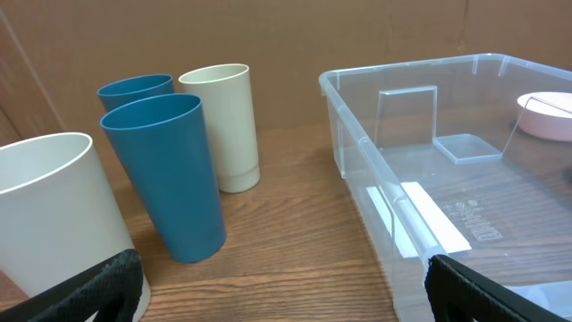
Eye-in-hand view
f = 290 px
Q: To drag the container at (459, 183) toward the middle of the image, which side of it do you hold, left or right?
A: left
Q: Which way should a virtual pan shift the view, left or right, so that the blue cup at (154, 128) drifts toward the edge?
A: right
